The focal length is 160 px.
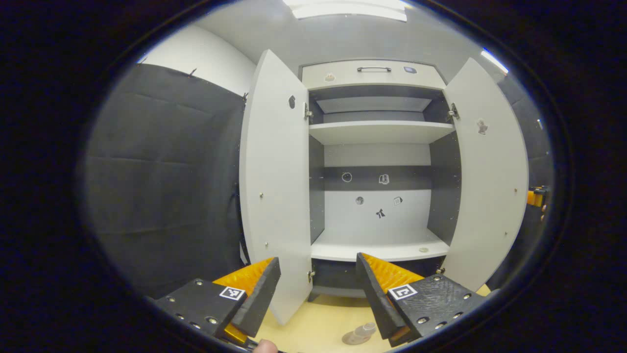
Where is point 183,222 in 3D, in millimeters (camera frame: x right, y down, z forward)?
(-712, 269, 605)

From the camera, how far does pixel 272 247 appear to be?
0.27 m

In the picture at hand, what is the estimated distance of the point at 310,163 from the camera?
21.21 inches

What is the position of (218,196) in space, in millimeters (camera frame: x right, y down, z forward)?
(-600, 127, 852)

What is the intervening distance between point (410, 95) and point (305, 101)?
1.330 ft

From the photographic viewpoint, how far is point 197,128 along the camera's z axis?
0.74 meters

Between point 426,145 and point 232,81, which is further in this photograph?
point 232,81

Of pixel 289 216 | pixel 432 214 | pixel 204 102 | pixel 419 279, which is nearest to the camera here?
pixel 419 279

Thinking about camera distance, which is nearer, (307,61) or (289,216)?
(289,216)

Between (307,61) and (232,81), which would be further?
(307,61)

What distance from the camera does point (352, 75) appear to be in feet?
1.37

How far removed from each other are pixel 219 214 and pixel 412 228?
1082 millimetres

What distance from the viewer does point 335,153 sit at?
71.6 cm

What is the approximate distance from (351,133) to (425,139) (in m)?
0.34

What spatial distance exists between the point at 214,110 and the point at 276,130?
37.58 inches

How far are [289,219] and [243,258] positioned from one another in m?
0.94

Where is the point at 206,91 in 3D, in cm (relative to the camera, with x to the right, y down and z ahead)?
(-76.8, -71.4, 75.3)

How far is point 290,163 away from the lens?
351mm

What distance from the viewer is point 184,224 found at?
23.91 inches

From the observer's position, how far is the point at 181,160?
645mm

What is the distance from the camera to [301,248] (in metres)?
0.39

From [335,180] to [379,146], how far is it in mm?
275

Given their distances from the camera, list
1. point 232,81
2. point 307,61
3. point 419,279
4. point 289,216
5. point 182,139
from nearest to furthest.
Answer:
1. point 419,279
2. point 289,216
3. point 182,139
4. point 232,81
5. point 307,61
